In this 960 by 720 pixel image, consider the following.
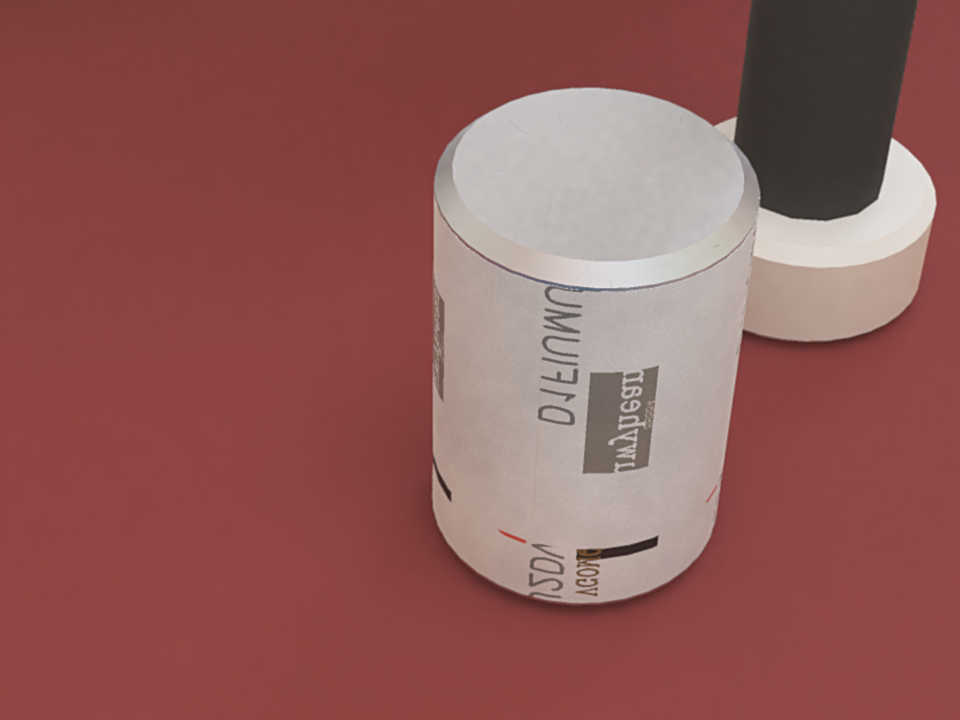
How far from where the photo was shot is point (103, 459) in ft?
1.756

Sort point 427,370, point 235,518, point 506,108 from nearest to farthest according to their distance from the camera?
1. point 506,108
2. point 235,518
3. point 427,370

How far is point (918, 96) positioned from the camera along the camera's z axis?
67.2 centimetres

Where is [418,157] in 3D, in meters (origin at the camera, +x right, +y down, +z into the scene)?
(-0.020, -0.065, 0.640)

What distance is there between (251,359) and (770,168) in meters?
0.155

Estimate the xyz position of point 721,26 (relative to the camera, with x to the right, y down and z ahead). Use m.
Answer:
(0.085, -0.117, 0.702)

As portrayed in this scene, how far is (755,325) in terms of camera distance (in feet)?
1.875

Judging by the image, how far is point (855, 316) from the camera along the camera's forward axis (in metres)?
0.568

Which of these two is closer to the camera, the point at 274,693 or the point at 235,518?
the point at 274,693

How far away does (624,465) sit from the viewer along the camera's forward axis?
1.520 ft

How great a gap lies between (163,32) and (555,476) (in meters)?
0.296

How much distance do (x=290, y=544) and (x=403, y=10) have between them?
0.848 ft

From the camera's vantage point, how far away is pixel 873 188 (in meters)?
0.564

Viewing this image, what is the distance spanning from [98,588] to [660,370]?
0.514 ft

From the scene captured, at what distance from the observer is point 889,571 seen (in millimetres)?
511

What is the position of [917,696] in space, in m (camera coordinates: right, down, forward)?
(0.105, 0.081, 0.480)

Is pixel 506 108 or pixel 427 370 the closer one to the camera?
pixel 506 108

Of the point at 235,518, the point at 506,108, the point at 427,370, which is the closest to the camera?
the point at 506,108

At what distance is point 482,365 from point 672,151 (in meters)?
0.066

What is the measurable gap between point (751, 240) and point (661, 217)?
0.075 feet

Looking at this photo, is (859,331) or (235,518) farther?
(859,331)

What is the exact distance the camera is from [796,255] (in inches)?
21.80

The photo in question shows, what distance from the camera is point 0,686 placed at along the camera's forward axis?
0.477 metres
